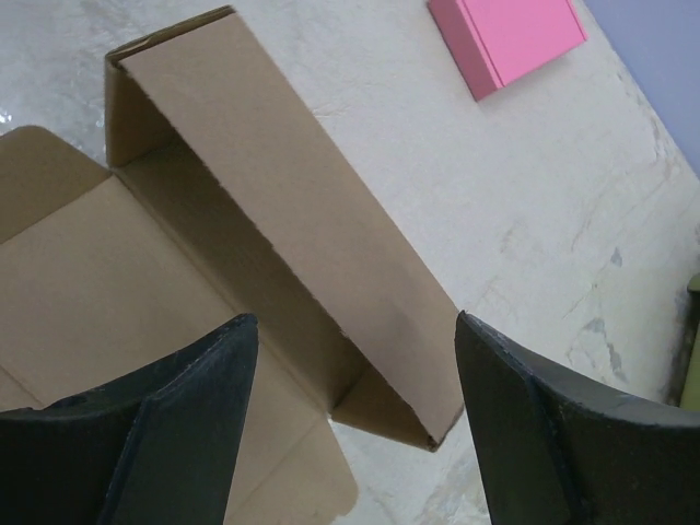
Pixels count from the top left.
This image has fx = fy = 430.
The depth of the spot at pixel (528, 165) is 35.0 centimetres.
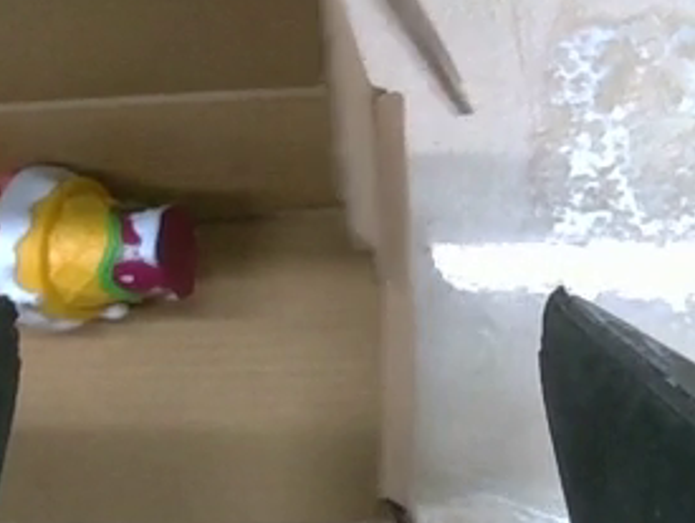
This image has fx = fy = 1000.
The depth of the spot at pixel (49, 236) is 22.3 centimetres.
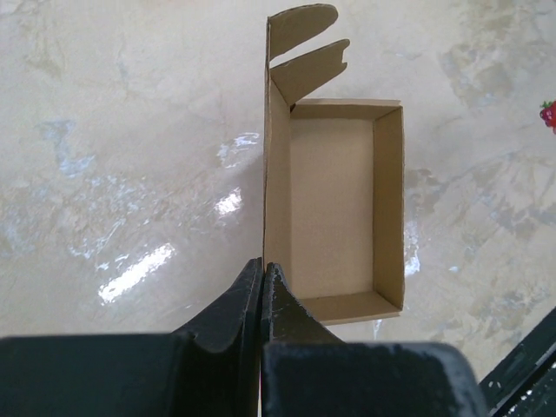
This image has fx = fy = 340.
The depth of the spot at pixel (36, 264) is 29.6 centimetres.
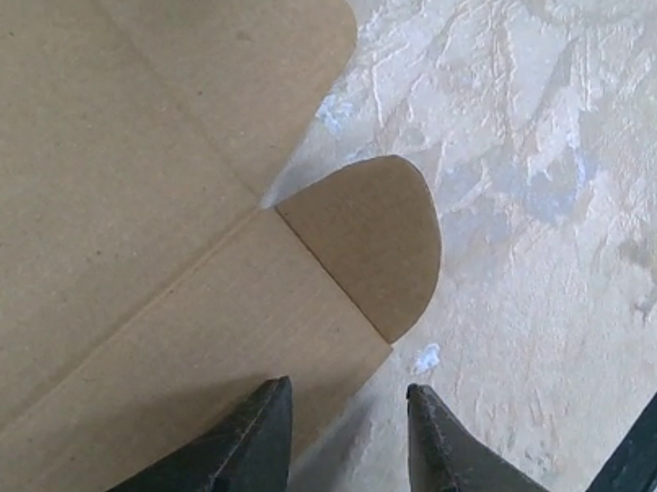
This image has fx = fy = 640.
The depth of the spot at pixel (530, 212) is 19.4 centimetres.
